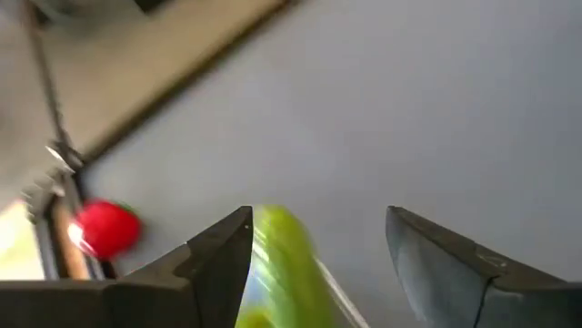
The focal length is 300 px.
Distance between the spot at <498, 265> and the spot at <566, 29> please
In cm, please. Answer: 45.3 centimetres.
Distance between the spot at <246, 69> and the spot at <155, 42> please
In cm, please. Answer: 222.6 centimetres.
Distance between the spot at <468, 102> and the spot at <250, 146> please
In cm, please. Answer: 27.3 centimetres.
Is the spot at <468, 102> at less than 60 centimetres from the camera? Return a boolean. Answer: True
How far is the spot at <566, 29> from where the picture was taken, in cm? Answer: 35.7 centimetres.
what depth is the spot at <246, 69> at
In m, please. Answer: 0.469 metres.
